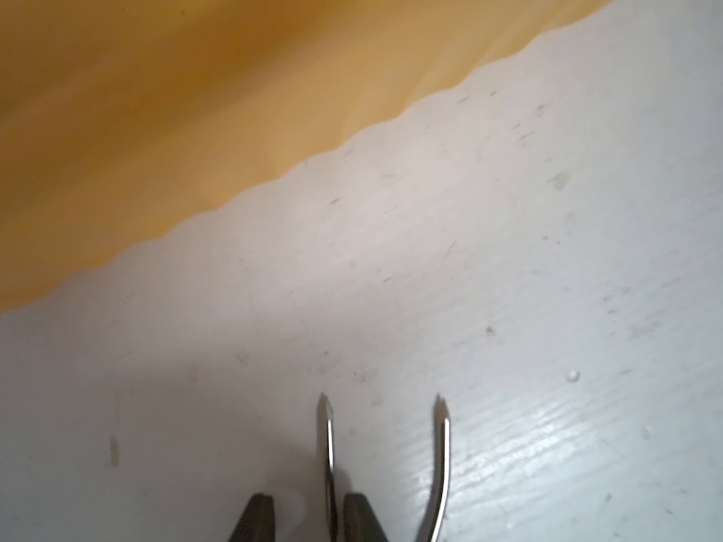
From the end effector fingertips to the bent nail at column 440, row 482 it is 34 mm.
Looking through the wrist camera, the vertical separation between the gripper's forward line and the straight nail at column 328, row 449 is 20 mm up.
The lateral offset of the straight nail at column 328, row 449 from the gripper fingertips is 4 mm right.
